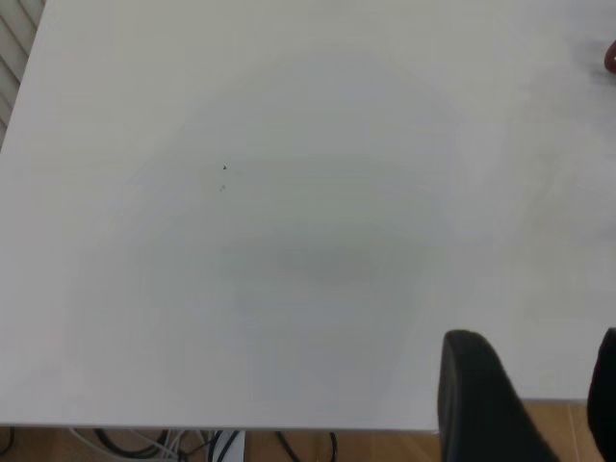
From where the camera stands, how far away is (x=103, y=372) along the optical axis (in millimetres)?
468

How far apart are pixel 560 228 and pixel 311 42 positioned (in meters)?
0.312

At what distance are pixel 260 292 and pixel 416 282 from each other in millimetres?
131

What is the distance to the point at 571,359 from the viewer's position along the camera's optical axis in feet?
1.510

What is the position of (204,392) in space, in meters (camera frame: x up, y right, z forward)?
(-0.120, -0.085, 0.458)

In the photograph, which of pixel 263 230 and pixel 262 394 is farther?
pixel 263 230

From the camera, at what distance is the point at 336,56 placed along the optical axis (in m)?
0.612

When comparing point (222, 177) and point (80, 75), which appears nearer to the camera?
point (222, 177)

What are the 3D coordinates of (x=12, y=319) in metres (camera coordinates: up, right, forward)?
(-0.067, -0.250, 0.492)

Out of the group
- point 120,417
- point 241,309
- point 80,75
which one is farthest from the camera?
point 80,75

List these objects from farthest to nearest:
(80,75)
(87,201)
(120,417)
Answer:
1. (80,75)
2. (87,201)
3. (120,417)

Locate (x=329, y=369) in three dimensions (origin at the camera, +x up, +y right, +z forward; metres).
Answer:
(-0.103, 0.012, 0.463)

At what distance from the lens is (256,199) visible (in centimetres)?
53.6

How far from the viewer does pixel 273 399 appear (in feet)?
1.488

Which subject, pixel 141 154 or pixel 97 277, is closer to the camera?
pixel 97 277

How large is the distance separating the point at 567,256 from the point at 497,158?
0.362 ft

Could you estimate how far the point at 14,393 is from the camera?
1.522 feet

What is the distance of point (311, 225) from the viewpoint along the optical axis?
0.522 metres

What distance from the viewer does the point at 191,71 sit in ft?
1.995

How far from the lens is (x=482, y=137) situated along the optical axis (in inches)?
22.01

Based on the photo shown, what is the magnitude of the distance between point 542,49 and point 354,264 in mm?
310

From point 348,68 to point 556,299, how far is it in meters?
0.301

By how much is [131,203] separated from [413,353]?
28.3 cm
